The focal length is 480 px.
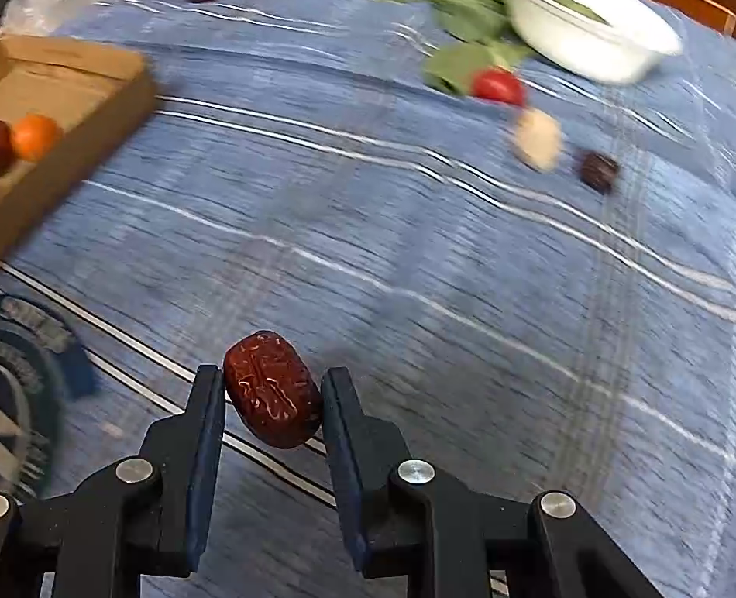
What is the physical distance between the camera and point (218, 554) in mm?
137

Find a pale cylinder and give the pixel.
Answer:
(538, 140)

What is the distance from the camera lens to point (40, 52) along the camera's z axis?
268mm

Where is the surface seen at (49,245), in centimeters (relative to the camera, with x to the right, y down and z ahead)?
(-16.3, -2.6, 20.5)

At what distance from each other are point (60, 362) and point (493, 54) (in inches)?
12.60

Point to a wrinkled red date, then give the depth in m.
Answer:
[273,400], 0.111 m

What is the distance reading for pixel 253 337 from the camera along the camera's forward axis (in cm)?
12.3

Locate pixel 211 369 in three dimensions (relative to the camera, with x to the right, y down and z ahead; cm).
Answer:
(-3.7, 1.8, 11.1)

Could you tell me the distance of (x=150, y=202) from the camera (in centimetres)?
22.1

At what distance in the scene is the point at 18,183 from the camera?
185 millimetres

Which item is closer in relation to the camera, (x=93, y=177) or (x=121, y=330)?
(x=121, y=330)

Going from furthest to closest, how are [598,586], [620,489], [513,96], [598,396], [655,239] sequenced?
[513,96], [655,239], [598,396], [620,489], [598,586]

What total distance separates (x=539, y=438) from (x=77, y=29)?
0.483 metres

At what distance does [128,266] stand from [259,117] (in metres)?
0.122

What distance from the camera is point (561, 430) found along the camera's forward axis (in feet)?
0.545

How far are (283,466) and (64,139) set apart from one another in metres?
0.199

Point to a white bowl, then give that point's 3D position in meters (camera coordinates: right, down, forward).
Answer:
(585, 20), at (0.145, -0.164, 0.237)

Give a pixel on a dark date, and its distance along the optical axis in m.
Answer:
(600, 171), 0.224 m

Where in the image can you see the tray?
[120, 86]

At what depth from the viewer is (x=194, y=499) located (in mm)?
73

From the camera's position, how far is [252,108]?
266mm

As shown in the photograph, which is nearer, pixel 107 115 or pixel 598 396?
pixel 598 396
